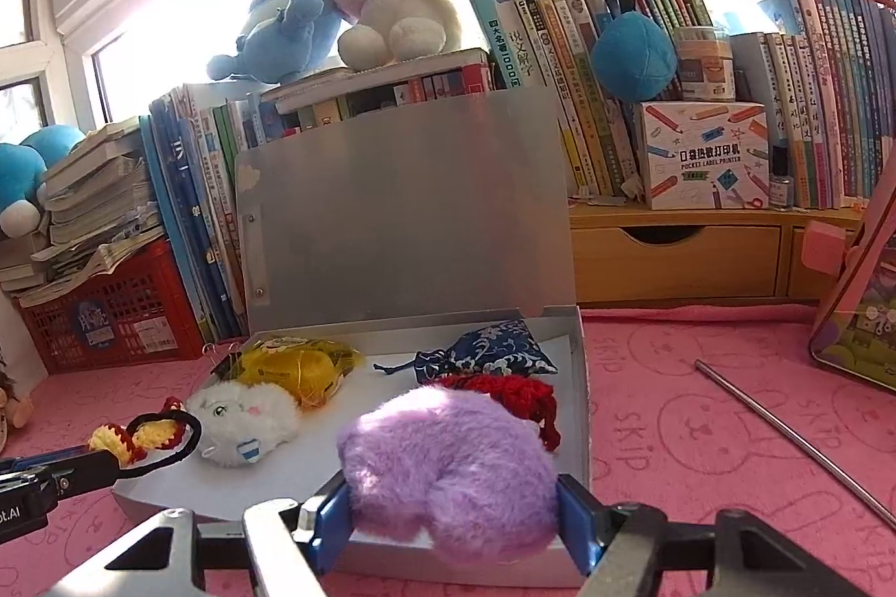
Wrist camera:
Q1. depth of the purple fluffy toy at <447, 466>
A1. 0.128 meters

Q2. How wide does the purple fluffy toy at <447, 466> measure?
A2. 0.058 meters

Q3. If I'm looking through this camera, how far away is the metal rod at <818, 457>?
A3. 0.226 meters

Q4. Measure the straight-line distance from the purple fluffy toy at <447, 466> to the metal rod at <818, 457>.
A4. 0.242 meters

